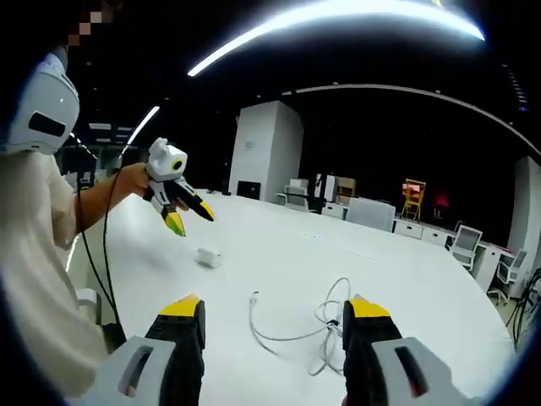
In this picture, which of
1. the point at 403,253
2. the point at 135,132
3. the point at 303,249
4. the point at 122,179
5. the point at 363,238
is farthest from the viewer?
the point at 135,132

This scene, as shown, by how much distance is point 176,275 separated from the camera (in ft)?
0.889

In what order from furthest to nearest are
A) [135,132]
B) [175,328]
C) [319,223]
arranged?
[135,132] > [319,223] > [175,328]

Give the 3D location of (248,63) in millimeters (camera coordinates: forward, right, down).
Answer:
(1960, -362, -2293)

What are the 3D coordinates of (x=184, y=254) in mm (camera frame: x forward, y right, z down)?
(358, -196, 87)

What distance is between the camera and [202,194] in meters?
1.459

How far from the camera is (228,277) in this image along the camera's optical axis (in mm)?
307

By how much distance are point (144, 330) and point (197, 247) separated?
0.280 meters

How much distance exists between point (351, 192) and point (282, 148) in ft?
5.009

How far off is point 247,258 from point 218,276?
4.17 inches

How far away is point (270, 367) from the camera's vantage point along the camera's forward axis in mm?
133

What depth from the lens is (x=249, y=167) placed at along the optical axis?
324.8 centimetres

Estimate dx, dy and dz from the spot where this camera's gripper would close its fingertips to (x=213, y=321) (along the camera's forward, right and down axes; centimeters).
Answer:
(6.1, -8.7, 8.0)

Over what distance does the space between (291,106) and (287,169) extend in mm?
1328

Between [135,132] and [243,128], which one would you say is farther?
[135,132]

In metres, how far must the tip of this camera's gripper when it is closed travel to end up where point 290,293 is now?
0.175

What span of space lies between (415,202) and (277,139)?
2.597 m

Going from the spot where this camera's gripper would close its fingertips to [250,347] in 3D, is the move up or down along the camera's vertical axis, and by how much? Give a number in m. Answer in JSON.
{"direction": "down", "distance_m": 0.092}

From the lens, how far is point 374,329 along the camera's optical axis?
0.063 m

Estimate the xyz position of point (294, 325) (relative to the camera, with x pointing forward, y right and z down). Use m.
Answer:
(0.205, 0.029, 0.147)

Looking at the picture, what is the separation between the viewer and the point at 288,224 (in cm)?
81.8

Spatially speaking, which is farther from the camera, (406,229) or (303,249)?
(406,229)

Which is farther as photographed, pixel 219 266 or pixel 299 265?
pixel 299 265

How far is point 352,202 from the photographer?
1534mm

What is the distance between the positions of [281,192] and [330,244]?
293.3cm

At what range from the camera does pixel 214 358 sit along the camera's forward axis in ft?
0.436

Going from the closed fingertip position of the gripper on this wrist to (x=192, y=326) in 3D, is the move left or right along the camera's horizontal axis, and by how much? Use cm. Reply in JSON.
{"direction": "left", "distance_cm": 5.1}
